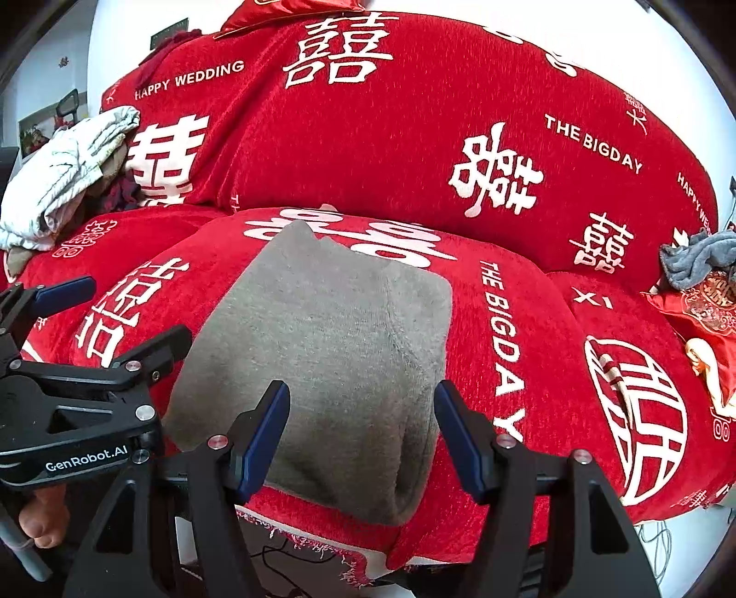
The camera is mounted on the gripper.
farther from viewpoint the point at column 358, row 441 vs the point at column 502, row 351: point at column 502, row 351
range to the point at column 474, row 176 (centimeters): 47
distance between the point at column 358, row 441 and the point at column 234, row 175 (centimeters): 66
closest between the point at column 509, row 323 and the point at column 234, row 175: point at column 509, row 323
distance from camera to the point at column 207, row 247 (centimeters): 41
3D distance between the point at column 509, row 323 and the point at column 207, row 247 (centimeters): 46
